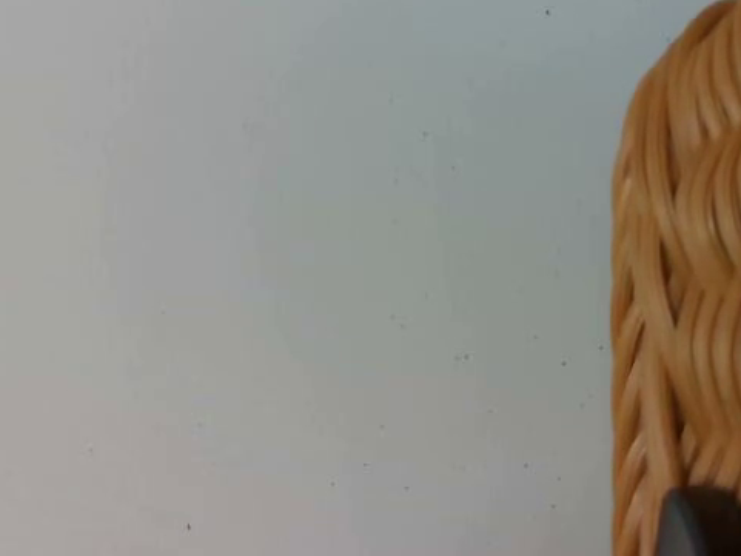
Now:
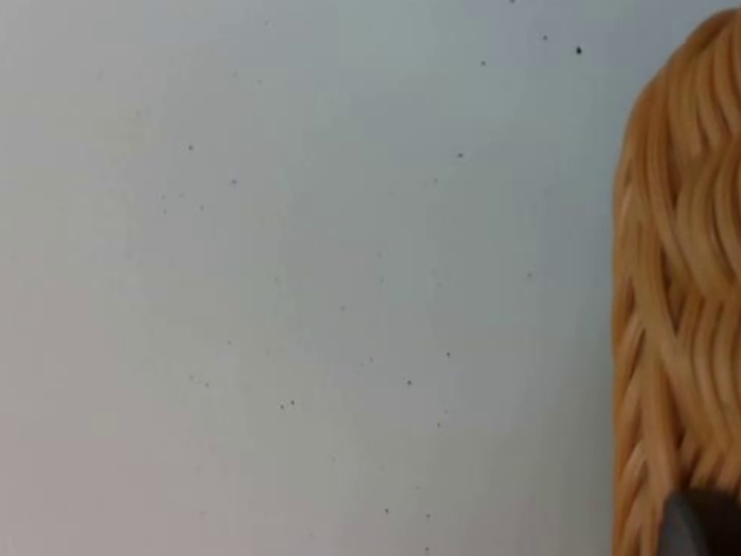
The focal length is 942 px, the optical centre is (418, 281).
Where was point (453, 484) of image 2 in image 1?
[593, 459]
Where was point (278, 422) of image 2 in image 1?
[458, 373]
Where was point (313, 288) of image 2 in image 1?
[506, 270]
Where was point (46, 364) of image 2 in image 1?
[294, 284]
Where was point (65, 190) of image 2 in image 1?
[331, 151]
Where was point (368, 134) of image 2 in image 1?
[576, 151]
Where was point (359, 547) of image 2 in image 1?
[505, 491]
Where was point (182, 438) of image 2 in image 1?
[382, 367]
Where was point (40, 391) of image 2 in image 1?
[286, 304]
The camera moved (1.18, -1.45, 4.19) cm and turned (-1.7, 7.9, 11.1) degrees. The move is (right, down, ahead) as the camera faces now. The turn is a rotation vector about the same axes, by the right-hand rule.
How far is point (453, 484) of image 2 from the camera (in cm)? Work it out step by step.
Same point in image 1: (593, 459)
Lens distortion: small
With the camera's turn undone = (593, 459) rotated by (1.7, -7.9, -11.1) degrees = (489, 404)
Shift in y = 404 − 484 = -80 px
Pixels from centre = 404 − 281 = 123 px
Depth = (focal length × move down − pixels from centre × move ahead) ÷ shift = (942 × (-1.45) − 123 × 4.19) ÷ (-80) = (-1365.9 − 515.37) ÷ (-80) = -1881.27 ÷ (-80) = 23.5 cm
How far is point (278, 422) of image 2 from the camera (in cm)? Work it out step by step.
Same point in image 1: (458, 373)
Lens distortion: small
With the camera's turn undone = (458, 373) rotated by (1.7, -7.9, -11.1) degrees = (343, 348)
Shift in y = 348 − 422 = -74 px
Pixels from centre = 348 − 281 = 67 px
Depth = (focal length × move down − pixels from centre × move ahead) ÷ shift = (942 × (-1.45) − 67 × 4.19) ÷ (-74) = (-1365.9 − 280.73) ÷ (-74) = -1646.63 ÷ (-74) = 22.3 cm
